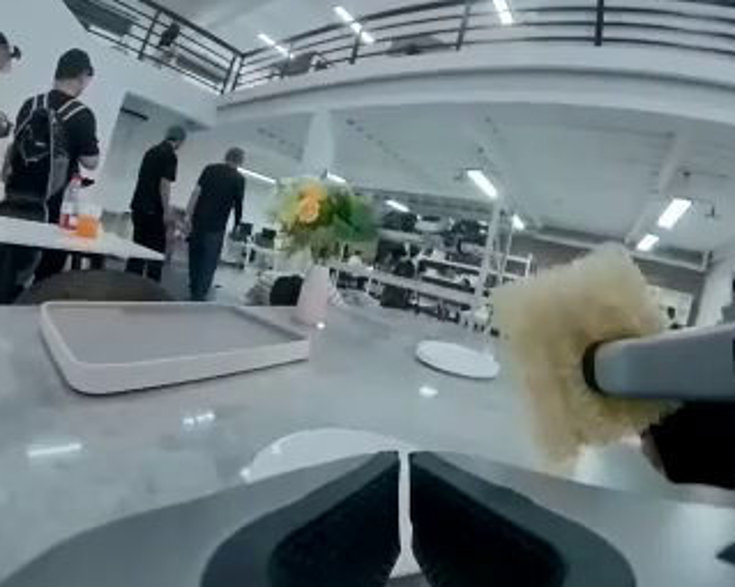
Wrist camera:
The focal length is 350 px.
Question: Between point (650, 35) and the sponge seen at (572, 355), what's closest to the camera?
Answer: The sponge seen at (572, 355) is closer to the camera.

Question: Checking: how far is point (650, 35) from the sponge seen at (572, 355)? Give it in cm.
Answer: It comes to 339.2 cm.

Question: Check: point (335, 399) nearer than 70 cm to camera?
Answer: yes

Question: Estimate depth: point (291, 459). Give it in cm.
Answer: About 25.0 cm from the camera.

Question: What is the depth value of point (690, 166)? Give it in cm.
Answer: 260.0 cm.

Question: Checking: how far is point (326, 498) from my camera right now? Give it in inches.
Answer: Roughly 3.0 in from the viewpoint.

